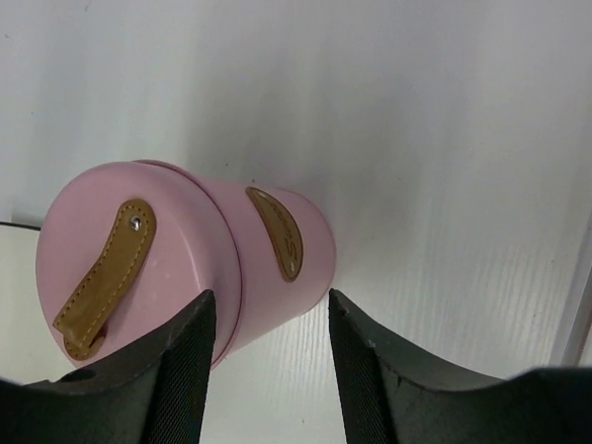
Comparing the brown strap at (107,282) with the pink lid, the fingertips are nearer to the pink lid.
